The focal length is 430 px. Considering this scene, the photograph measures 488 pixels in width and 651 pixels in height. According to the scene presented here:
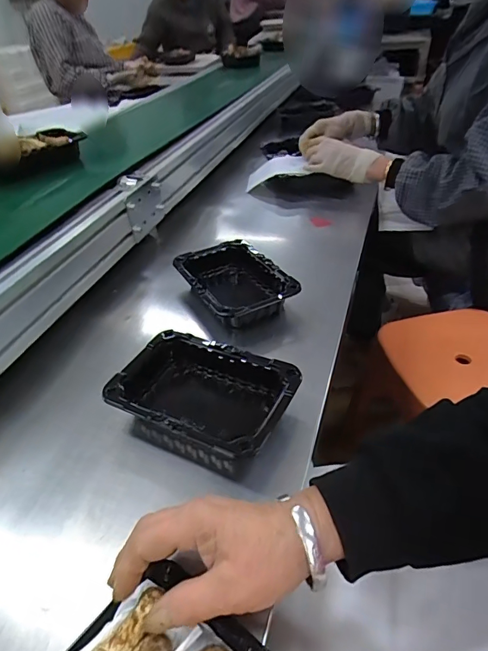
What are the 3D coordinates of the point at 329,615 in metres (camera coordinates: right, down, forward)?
(0.072, 0.247, 0.368)

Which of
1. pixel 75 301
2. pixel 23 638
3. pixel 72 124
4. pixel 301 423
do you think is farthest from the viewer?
pixel 72 124

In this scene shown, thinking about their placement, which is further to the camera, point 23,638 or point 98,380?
point 98,380

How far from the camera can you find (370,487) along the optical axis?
0.972 feet

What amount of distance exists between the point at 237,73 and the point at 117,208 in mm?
1188

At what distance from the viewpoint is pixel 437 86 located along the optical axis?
0.953 metres

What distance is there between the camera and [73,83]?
5.993 feet

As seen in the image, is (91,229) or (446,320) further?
(446,320)

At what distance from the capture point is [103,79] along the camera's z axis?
5.809ft

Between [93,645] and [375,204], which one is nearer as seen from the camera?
[93,645]

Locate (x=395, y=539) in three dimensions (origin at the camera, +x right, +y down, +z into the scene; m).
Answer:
(0.104, 0.148, 0.298)

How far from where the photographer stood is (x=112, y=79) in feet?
5.935

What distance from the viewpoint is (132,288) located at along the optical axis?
68.4 centimetres

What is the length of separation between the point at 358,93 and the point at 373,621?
1728mm

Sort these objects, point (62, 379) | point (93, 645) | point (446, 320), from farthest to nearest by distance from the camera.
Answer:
point (446, 320) → point (62, 379) → point (93, 645)

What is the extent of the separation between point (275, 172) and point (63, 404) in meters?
0.676

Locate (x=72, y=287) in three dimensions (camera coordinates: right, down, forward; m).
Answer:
(-0.240, -0.054, 0.605)

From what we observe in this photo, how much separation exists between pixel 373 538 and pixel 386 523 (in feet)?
0.046

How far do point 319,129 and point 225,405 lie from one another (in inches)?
28.09

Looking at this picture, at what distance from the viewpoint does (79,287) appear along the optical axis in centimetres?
61.8

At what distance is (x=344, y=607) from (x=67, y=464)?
298 millimetres

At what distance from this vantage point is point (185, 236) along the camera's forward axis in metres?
0.836

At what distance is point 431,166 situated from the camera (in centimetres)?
76.9
